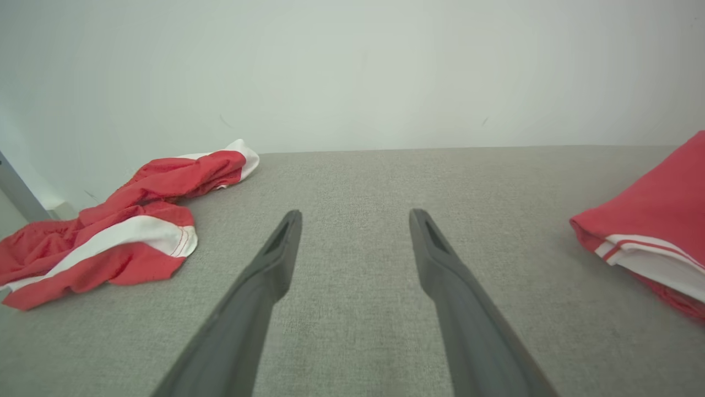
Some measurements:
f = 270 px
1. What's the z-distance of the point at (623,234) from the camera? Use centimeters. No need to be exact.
Around 20 centimeters.
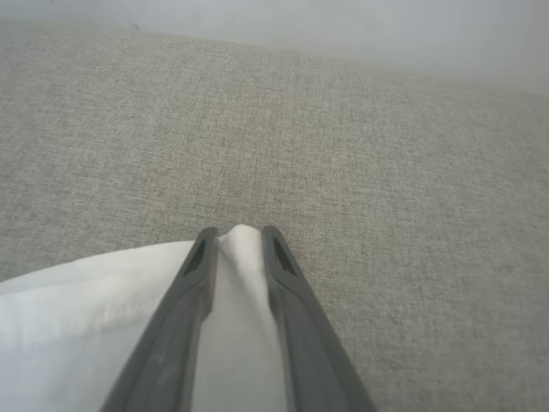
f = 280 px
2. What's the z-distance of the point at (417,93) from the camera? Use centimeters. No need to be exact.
Around 14 centimeters.
